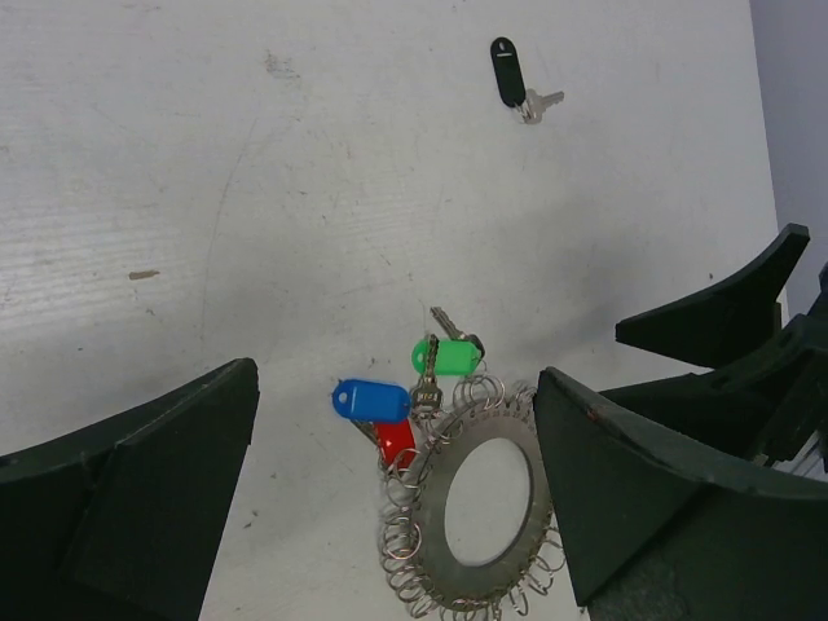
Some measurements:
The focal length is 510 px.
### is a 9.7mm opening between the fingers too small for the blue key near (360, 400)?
yes

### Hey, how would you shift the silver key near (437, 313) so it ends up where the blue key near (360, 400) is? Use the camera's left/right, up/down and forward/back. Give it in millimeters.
left: 45mm / down: 48mm / back: 42mm

